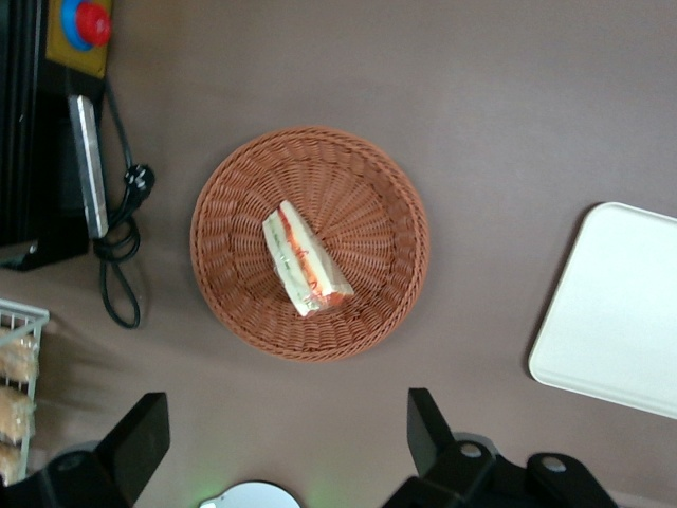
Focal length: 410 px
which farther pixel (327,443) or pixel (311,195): Pixel (327,443)
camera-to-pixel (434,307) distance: 0.571 m
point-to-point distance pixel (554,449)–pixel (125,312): 0.664 m
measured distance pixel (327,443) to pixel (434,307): 0.267 m
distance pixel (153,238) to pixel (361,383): 0.358 m
